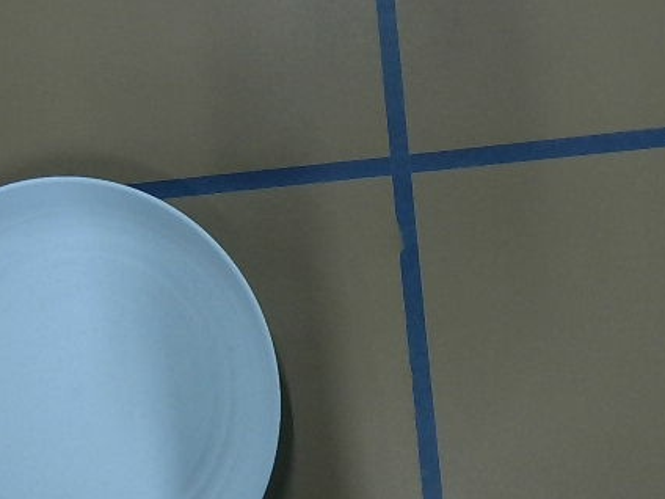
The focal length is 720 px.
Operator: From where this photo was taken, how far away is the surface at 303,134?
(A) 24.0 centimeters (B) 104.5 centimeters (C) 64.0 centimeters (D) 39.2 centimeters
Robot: D
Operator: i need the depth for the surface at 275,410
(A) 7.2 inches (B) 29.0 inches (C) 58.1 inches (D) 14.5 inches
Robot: D
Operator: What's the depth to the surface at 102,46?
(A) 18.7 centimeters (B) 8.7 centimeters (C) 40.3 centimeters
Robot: C
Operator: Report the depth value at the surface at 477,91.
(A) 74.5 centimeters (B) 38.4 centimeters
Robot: B
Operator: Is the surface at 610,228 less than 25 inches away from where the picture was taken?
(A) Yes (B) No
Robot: A
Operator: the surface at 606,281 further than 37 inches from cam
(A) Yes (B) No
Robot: B
